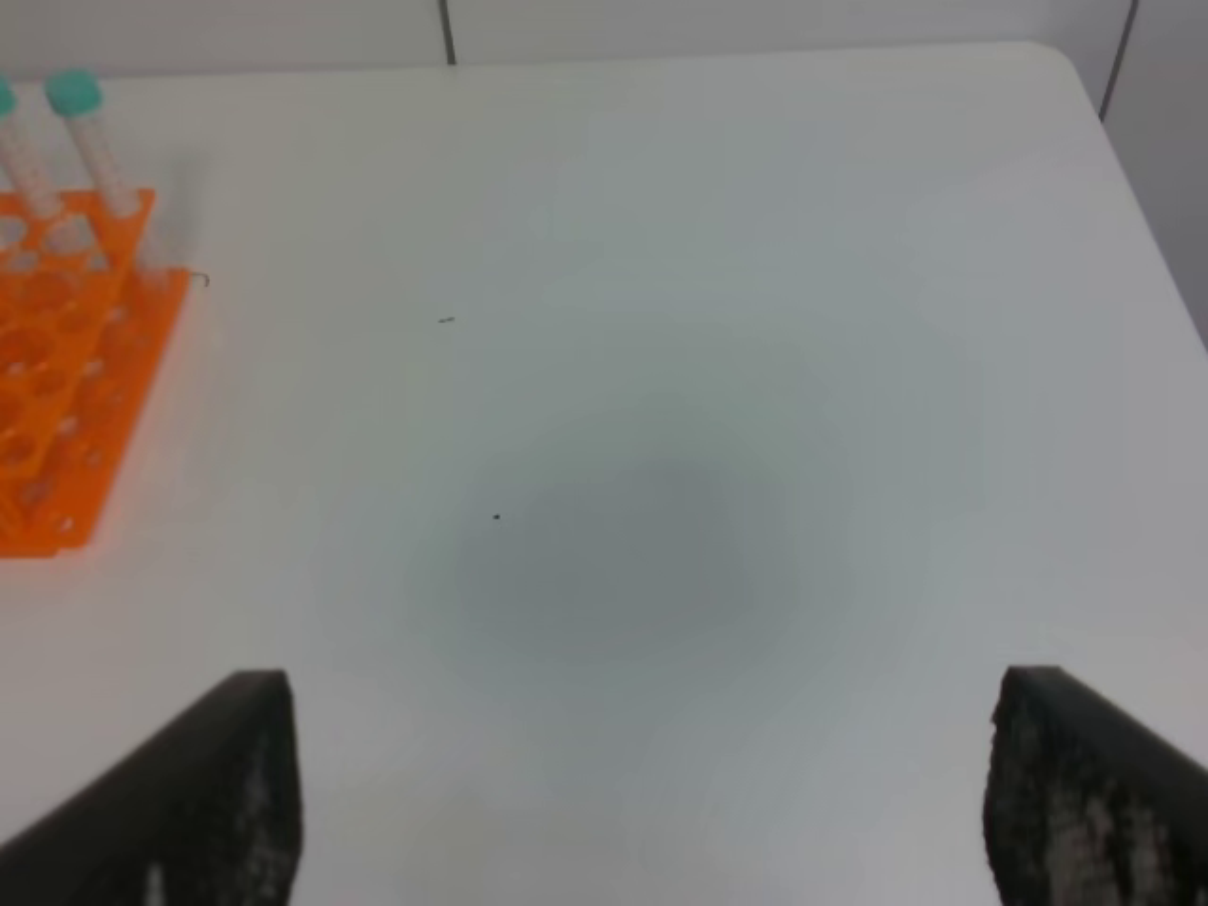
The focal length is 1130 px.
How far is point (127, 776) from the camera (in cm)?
9.3
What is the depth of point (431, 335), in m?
0.542
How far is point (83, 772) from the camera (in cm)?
40.4
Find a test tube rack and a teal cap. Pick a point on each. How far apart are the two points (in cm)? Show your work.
Test tube rack: at (85, 321), depth ≈ 48.2 cm
Teal cap: at (72, 93), depth ≈ 48.0 cm
Offset across the image ≈ 9.5 cm
Depth offset = 48.2 − 48.0 = 0.2 cm
Distance = √(offset across the image² + depth offset²) = √(9.5² + 0.2²) = 9.5 cm
